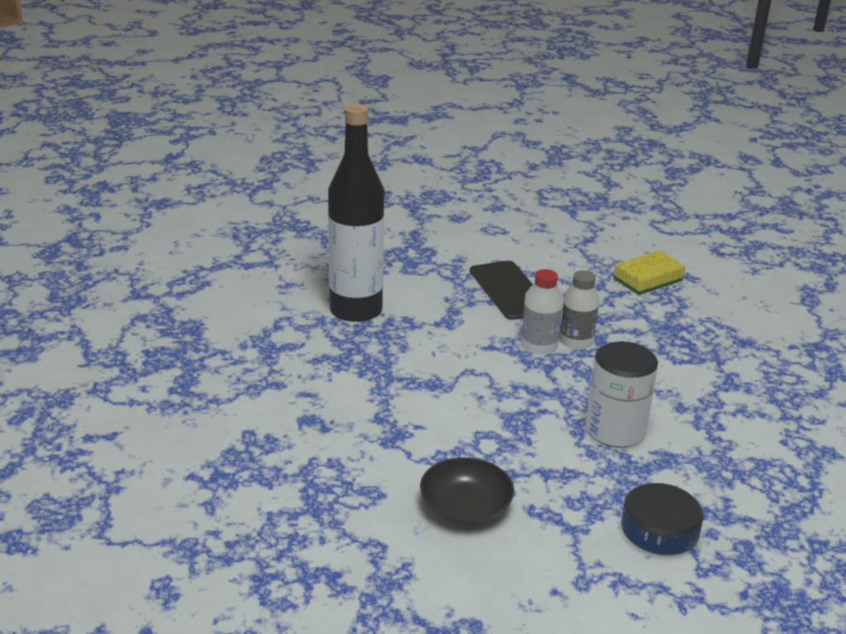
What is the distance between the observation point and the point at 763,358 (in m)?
1.517

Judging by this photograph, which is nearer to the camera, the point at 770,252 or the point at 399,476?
the point at 399,476

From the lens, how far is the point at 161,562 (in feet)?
3.786

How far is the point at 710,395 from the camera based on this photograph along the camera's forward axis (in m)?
1.440

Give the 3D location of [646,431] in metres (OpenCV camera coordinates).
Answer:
(0.271, 0.139, 1.352)

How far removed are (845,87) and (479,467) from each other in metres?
1.609

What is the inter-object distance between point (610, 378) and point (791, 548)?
0.268 m

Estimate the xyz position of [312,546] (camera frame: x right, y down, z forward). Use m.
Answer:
(-0.117, 0.243, 1.181)

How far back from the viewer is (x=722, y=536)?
121.5 centimetres

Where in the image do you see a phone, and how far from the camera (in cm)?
(503, 286), 164.3 cm

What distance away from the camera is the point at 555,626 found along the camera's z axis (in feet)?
3.602

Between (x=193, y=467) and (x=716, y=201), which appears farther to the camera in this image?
(x=716, y=201)

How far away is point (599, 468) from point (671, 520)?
0.142 m

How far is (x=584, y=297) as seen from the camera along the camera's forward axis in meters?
1.483

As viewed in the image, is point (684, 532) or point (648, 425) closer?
point (684, 532)

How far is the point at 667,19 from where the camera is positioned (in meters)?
2.837

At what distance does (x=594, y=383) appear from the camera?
1.321m

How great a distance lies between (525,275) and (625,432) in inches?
16.23
